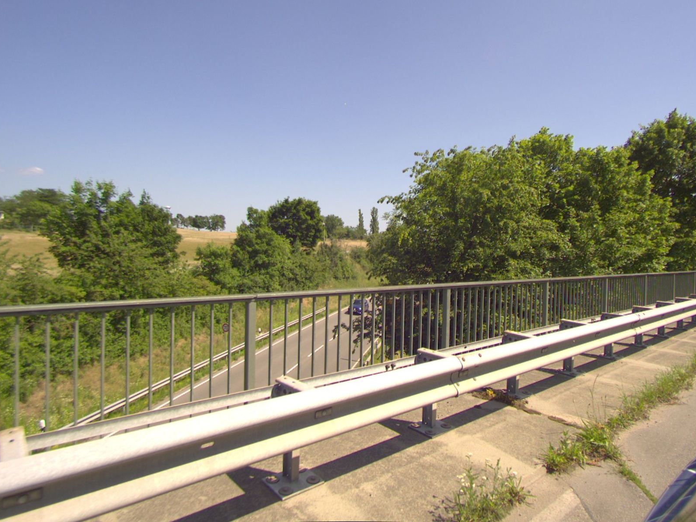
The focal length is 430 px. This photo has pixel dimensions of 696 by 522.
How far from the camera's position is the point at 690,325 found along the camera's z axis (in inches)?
342

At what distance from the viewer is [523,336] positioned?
416 inches

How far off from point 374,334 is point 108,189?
21.9m

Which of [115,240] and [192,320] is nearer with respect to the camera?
[115,240]

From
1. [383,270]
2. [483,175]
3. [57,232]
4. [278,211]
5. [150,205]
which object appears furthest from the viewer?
[278,211]

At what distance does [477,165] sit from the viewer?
15.4m

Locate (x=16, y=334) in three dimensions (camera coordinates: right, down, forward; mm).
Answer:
(-16458, 3493, 21561)

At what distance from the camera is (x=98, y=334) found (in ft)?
83.5

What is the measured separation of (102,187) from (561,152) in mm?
26795

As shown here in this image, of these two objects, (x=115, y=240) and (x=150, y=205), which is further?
(x=150, y=205)

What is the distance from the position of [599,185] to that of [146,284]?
81.9 feet

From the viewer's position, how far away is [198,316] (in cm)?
3477

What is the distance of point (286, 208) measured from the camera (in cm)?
5947

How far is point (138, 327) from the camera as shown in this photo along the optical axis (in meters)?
28.8

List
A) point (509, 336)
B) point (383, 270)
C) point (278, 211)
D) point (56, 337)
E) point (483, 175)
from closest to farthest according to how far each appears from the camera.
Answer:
point (509, 336)
point (483, 175)
point (383, 270)
point (56, 337)
point (278, 211)

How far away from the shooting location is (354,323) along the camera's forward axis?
15.5 meters

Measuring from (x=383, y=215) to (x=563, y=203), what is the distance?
257 inches

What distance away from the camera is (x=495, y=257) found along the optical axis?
13783mm

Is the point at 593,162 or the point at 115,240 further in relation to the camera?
the point at 115,240

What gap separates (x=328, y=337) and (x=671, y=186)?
28.0m

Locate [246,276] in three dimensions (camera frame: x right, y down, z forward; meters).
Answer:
(-11.27, 1.68, 48.08)

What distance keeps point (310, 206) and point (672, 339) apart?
55475 millimetres

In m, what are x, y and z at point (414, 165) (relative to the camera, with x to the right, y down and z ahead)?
(2.17, -2.98, 14.05)
